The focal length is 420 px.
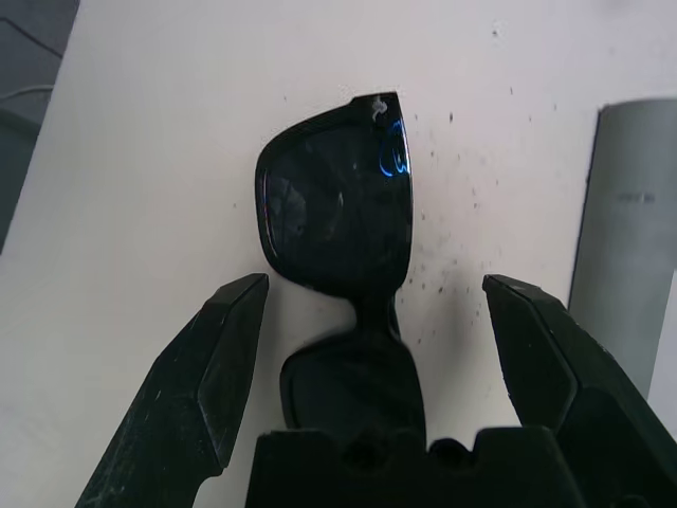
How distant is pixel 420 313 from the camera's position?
6.37 inches

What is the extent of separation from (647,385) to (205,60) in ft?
0.628

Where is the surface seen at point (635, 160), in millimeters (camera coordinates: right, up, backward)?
(107, 33, -147)

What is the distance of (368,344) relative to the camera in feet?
0.479

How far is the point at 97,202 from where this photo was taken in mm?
132

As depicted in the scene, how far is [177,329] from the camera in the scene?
146 mm

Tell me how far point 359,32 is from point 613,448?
13.1 centimetres

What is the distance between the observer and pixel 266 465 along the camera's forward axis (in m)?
0.058

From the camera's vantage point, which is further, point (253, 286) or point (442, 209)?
point (442, 209)

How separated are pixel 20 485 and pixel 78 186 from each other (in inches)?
4.29

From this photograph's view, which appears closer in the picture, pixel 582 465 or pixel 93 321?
pixel 582 465

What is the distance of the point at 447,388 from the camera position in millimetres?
171

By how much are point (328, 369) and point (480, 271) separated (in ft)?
0.231

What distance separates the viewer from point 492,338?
0.558 ft

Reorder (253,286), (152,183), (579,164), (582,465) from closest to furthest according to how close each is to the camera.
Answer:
(582,465), (253,286), (152,183), (579,164)

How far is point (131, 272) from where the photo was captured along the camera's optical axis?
13.9cm

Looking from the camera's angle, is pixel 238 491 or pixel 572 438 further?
pixel 238 491

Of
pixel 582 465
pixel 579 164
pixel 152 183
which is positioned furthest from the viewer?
pixel 579 164

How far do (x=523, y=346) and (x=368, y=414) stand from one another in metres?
0.064

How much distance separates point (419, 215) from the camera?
15.4cm

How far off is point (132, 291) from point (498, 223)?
135 mm

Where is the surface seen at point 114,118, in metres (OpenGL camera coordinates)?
(-0.068, 0.042, -0.128)

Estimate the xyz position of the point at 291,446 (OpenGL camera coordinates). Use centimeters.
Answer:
(-0.6, -2.8, -6.1)
